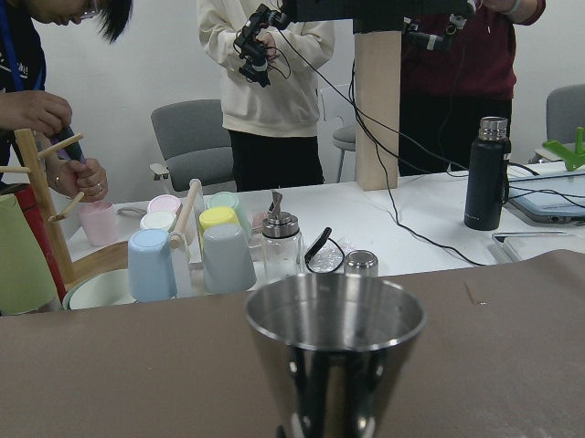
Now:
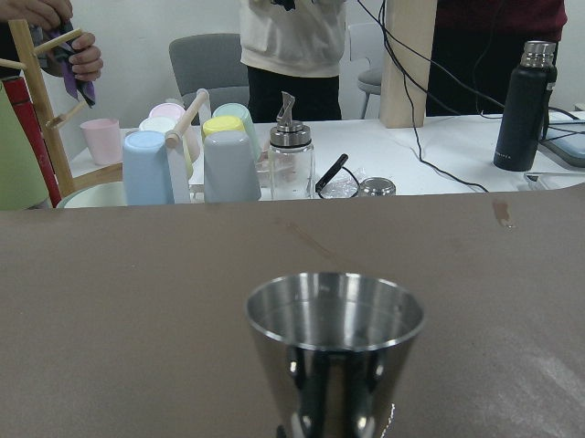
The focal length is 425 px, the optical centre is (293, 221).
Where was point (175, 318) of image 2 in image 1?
[194, 421]
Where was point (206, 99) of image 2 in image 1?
[198, 188]
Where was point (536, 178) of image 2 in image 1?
[503, 239]
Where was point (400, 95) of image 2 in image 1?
[374, 161]
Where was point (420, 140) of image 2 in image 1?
[395, 203]
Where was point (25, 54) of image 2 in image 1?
[29, 159]
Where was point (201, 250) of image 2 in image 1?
[209, 347]
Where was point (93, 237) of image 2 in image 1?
[108, 339]
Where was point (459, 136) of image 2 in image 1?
[431, 196]
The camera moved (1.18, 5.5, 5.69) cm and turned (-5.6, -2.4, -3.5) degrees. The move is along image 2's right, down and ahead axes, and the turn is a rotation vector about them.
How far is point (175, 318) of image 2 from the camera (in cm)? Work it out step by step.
Match in image 1: (194, 421)
Lens distortion: small
Corrected for the turn = (194, 421) rotated by (5.6, 2.4, 3.5) degrees = (206, 365)
Parallax in y = 365 − 318 = 47 px
Pixels from centre = 365 − 221 = 144 px
Depth = (focal length × move down − pixels from centre × move ahead) ÷ parallax = (425 × 5.5 − 144 × 5.69) ÷ 47 = (2337.5 − 819.36) ÷ 47 = 1518.14 ÷ 47 = 32.3 cm
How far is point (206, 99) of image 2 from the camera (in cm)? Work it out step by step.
Match in image 1: (198, 188)
Lens distortion: small
Corrected for the turn = (198, 188) rotated by (5.6, 2.4, 3.5) degrees = (219, 141)
Parallax in y = 141 − 99 = 42 px
Pixels from centre = 141 − 221 = -80 px
Depth = (focal length × move down − pixels from centre × move ahead) ÷ parallax = (425 × 5.5 − (-80) × 5.69) ÷ 42 = (2337.5 − (-455.2)) ÷ 42 = 2792.7 ÷ 42 = 66.5 cm
